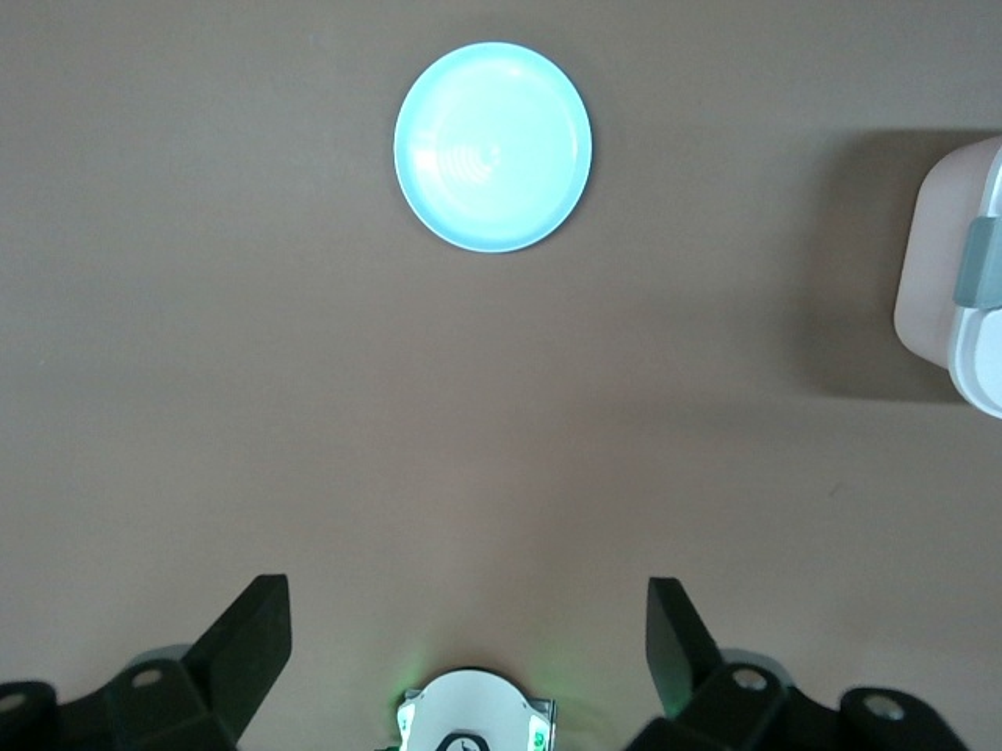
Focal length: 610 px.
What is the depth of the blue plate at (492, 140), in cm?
54.6
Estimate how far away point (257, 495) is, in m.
0.695
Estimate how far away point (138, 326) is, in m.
0.651
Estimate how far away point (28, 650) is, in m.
0.775
